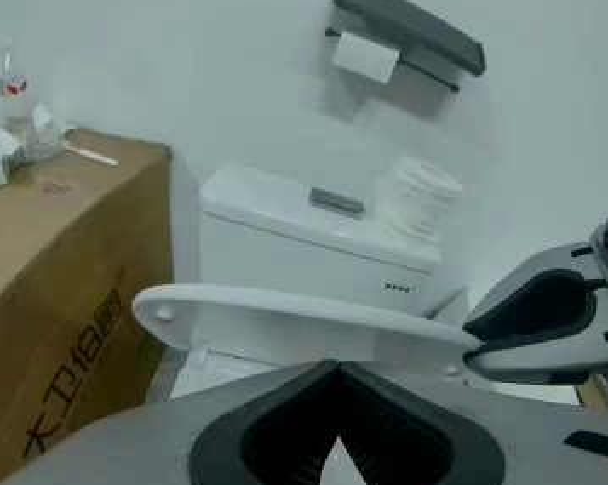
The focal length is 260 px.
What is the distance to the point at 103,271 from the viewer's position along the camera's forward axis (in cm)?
40.7

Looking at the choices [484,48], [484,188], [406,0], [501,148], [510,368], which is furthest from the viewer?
[484,188]

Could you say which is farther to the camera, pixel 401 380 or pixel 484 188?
pixel 484 188

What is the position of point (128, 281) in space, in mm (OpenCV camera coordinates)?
(-377, 84, 503)

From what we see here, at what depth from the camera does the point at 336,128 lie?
50.8cm

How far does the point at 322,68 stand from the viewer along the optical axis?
1.443 feet

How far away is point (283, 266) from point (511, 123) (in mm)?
586

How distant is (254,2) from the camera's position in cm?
37.1

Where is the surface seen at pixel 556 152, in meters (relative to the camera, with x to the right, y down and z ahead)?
(0.632, -0.230, 0.455)

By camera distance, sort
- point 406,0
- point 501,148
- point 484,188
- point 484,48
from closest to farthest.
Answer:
point 406,0 → point 484,48 → point 501,148 → point 484,188

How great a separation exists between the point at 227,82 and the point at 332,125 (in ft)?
0.768

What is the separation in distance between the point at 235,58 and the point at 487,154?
58.8 cm

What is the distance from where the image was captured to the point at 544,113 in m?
0.409

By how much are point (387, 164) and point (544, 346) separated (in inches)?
19.59

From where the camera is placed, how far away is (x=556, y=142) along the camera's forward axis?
1.445 feet

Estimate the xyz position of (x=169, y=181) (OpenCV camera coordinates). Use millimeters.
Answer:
(-327, -146, 586)

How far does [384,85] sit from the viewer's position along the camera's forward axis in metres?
0.446

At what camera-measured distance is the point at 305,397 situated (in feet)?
0.275

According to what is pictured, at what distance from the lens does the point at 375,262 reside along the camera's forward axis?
0.349m

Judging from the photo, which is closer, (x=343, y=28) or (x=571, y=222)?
(x=343, y=28)

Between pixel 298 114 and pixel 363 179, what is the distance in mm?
201

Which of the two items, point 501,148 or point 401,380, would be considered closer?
point 401,380
